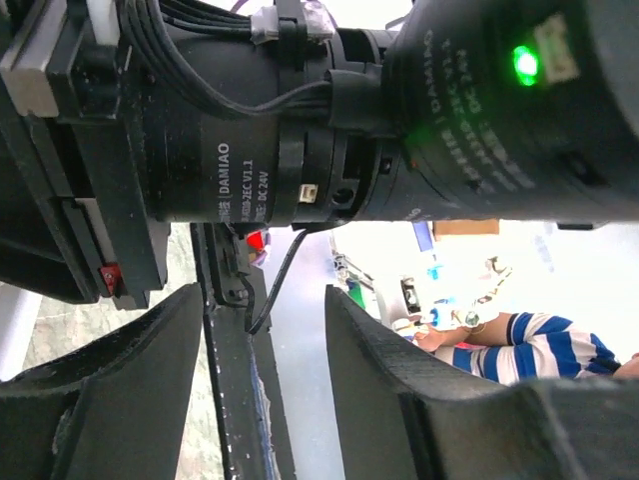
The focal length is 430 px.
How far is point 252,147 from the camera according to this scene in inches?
4.03

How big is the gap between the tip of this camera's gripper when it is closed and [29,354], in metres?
0.134

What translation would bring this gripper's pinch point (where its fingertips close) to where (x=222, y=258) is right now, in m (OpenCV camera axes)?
(-0.071, -0.001, 0.247)

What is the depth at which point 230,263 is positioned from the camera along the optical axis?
0.406 meters

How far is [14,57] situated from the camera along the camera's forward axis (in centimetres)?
6.1

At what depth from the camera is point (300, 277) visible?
632mm

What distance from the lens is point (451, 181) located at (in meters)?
0.082

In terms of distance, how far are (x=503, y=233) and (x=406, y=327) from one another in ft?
5.586

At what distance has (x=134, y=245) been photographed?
0.351 feet

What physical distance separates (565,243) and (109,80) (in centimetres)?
283.9

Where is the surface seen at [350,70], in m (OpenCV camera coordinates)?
(0.007, -0.040, 0.102)

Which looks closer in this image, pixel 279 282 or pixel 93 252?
pixel 93 252

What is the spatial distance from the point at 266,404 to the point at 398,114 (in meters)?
0.369

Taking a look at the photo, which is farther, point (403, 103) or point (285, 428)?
point (285, 428)

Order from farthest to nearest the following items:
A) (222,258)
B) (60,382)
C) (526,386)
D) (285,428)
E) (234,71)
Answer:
1. (285,428)
2. (222,258)
3. (234,71)
4. (60,382)
5. (526,386)

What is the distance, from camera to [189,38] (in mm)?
98

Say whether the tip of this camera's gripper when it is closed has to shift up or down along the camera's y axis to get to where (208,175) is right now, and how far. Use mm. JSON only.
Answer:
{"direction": "up", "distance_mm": 34}

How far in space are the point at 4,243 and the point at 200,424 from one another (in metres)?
0.233

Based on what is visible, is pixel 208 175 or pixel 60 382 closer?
pixel 60 382

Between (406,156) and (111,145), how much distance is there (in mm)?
63

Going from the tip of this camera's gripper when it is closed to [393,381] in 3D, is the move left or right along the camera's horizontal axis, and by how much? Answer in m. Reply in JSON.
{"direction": "right", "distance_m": 0.032}

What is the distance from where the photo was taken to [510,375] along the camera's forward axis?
3.418 ft

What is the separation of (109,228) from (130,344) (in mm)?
31

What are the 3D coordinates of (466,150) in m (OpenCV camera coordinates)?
(0.023, -0.014, 0.072)

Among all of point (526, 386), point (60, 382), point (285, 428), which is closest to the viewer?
point (526, 386)

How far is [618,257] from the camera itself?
2499 millimetres

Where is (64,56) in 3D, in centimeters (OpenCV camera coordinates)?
(-4.0, -2.9, 6.4)
